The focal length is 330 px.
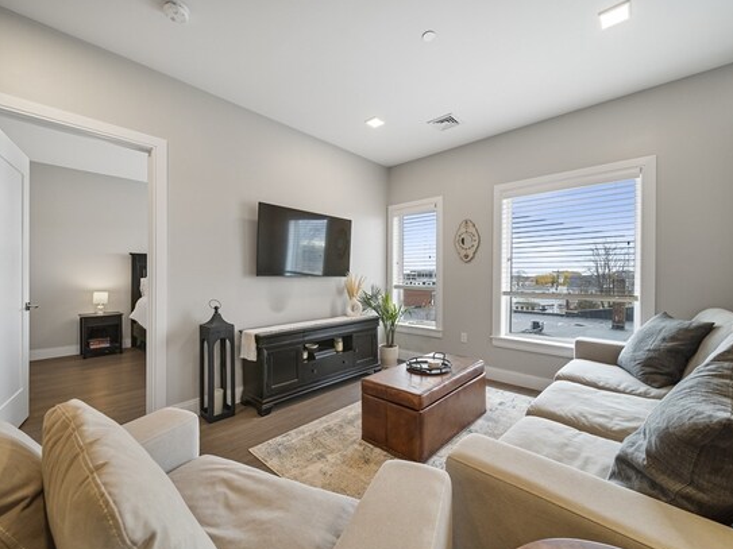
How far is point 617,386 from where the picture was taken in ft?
6.67

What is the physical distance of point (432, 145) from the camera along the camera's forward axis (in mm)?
3921

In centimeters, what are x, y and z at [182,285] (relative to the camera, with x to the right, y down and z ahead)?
(-153, 9, 270)

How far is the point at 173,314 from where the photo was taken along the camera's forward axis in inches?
104

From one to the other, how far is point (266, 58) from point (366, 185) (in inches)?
85.4

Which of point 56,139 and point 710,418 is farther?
point 56,139

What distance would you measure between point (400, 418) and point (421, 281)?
102 inches

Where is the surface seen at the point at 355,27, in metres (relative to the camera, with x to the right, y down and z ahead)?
(-0.07, -1.58, 2.08)

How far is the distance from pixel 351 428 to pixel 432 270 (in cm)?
243

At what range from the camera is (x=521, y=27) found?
81.8 inches

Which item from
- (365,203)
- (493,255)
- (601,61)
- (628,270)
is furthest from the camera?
(365,203)

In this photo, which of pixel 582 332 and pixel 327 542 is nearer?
pixel 327 542

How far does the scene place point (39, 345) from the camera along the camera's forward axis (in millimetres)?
4445

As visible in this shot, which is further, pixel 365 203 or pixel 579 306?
pixel 365 203

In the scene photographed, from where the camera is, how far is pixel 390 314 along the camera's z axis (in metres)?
4.13

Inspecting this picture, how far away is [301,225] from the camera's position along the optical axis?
3.48m

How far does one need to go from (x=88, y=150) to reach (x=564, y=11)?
517 cm

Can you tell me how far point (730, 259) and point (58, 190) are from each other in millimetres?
7530

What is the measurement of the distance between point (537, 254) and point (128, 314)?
592 centimetres

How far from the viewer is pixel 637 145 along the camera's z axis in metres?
2.83

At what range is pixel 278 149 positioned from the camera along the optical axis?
337 centimetres

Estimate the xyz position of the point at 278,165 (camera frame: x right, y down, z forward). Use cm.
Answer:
(-91, -114, 338)

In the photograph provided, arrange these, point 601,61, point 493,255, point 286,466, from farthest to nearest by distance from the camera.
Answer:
point 493,255, point 601,61, point 286,466
